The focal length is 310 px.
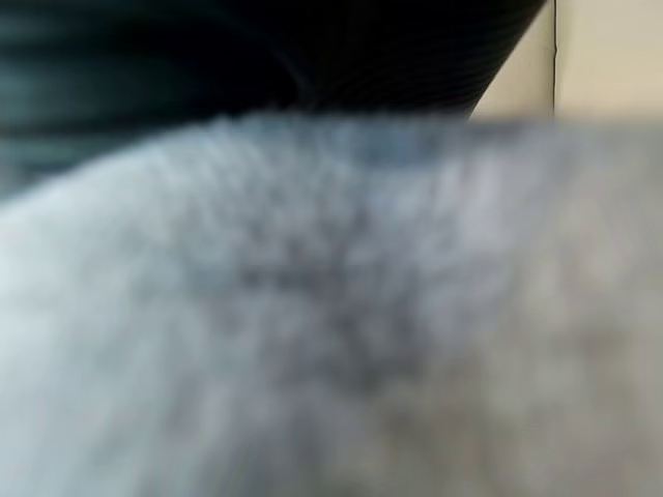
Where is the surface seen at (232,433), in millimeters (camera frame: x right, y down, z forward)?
(-18, 33, 61)

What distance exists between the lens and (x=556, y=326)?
0.201 ft

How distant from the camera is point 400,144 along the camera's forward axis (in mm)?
75

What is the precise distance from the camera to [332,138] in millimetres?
85

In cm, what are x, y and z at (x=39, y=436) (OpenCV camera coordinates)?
(-6.5, 4.0, 7.1)

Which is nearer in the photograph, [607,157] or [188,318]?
[188,318]

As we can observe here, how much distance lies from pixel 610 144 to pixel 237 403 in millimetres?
122

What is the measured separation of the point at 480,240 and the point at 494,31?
0.161m

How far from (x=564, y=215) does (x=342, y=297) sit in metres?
0.066

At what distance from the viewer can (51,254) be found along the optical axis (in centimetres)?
6.8

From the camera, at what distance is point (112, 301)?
68 mm

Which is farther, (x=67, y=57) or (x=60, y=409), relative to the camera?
(x=67, y=57)

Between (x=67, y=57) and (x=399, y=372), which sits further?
(x=67, y=57)

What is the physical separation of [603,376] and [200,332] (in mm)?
81

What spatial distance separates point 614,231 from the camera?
8.0 cm

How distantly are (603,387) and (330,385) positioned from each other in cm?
5.4

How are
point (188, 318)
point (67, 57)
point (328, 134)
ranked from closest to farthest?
point (188, 318)
point (328, 134)
point (67, 57)

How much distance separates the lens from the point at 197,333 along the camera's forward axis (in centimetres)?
6.1

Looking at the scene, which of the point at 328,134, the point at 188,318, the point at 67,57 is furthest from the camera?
the point at 67,57

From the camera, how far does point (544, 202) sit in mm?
64

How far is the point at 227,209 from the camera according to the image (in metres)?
0.078

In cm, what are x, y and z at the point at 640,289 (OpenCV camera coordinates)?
(7.5, 0.7, 7.3)
